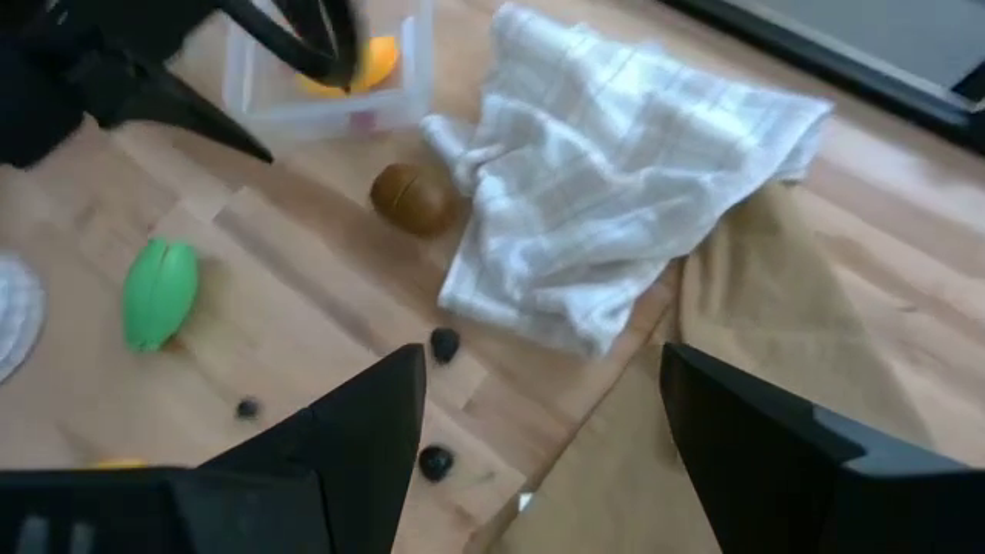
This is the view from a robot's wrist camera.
Does the brown kiwi-like ball measure less than 10 cm from side to side? True or false? True.
In this picture, how far from the camera is the brown kiwi-like ball in cm? Just the number. 37.9
Need the brown kiwi-like ball's length. (in cm) Just the number. 6.7
